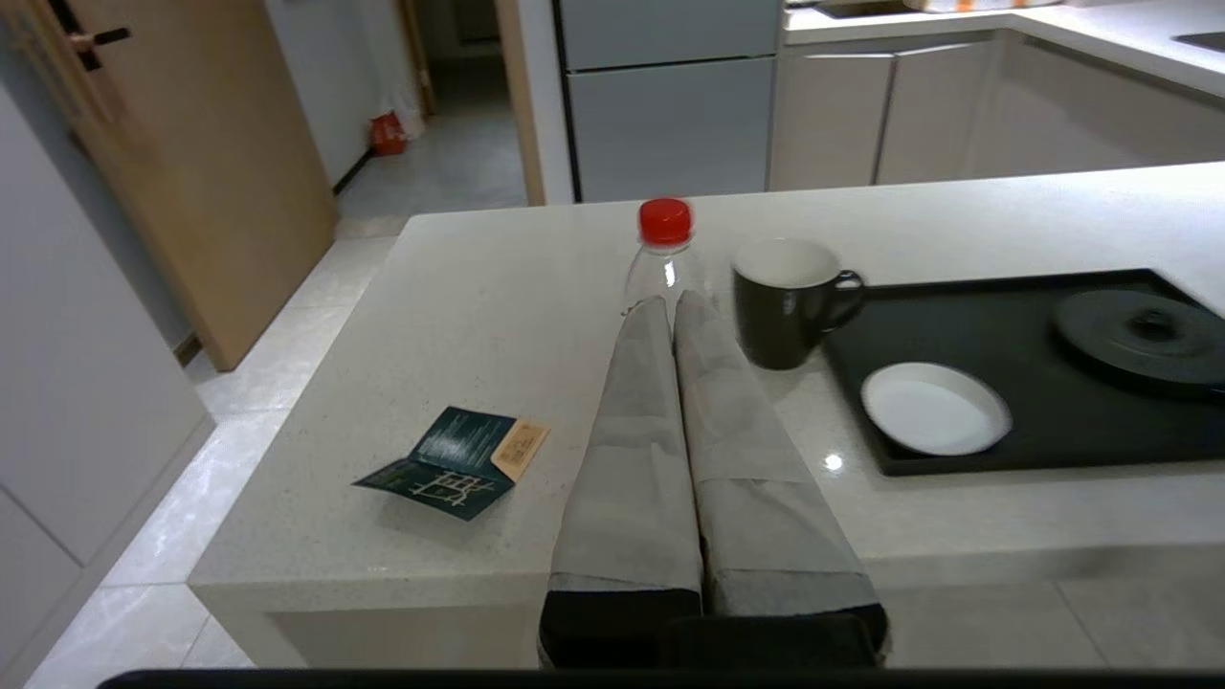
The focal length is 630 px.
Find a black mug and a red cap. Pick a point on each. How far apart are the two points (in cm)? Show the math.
Black mug: at (797, 293), depth ≈ 50.4 cm
Red cap: at (665, 223), depth ≈ 36.4 cm
Gap in the image plane ≈ 12.1 cm
Depth gap = 50.4 - 36.4 = 14.0 cm
Total distance = sqrt(gap in the image plane^2 + depth gap^2) = sqrt(12.1^2 + 14.0^2) = 18.5 cm
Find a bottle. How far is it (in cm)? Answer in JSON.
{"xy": [665, 269], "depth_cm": 38.2}
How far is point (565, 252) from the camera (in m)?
0.788
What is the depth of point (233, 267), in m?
2.152
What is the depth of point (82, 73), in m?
1.548
